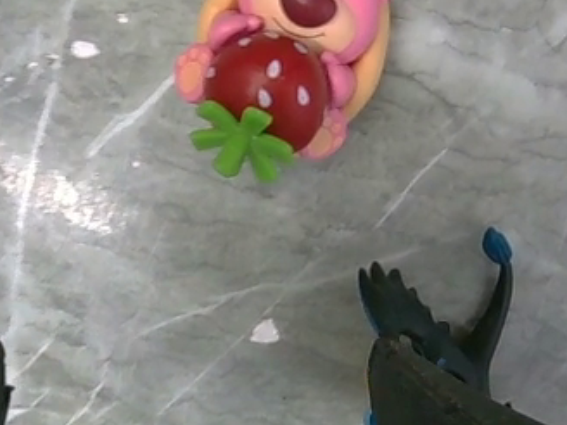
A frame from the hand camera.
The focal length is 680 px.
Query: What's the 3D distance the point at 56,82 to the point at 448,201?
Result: 12.7 centimeters
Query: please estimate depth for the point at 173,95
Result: 21.1 centimeters
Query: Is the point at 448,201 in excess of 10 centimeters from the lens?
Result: Yes
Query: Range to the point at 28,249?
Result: 21.9 centimeters
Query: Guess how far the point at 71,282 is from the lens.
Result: 22.1 centimeters
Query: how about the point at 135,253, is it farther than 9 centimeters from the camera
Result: Yes
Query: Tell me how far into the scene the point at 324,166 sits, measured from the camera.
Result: 21.5 centimeters
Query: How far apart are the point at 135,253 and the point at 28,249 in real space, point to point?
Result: 3.6 centimeters
